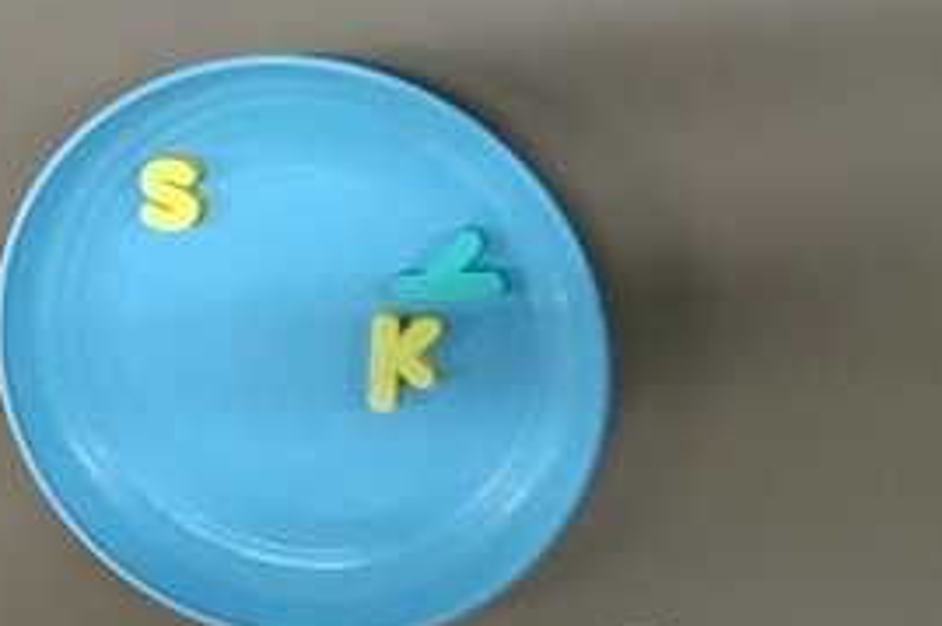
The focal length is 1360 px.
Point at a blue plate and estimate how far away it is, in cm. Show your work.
Location: (190, 379)
Opposite edges: (80, 129), (523, 572)
Size in pixels = √((523 - 80)² + (572 - 129)²) = 626 px
Real size ≈ 19.8 cm
Depth = focal length · real size / size in pixels = 1360 · 19.8 / 626 = 43.0 cm
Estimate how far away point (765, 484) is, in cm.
43.3
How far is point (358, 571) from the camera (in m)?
0.452
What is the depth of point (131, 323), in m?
0.454
